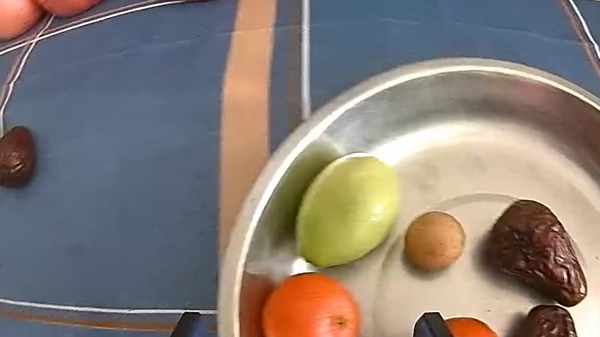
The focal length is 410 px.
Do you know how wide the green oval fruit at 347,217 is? 38 millimeters
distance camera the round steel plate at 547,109 177 millimeters
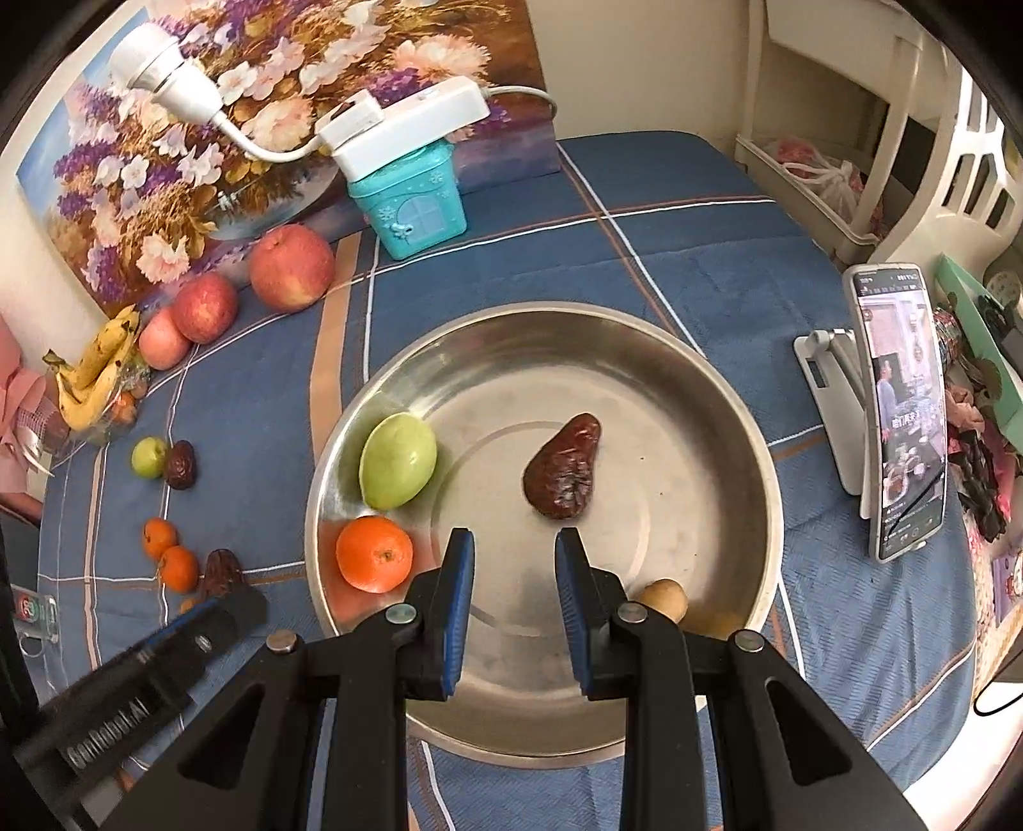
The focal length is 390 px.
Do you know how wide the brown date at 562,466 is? 30 millimeters
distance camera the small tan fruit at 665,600 149 millimeters
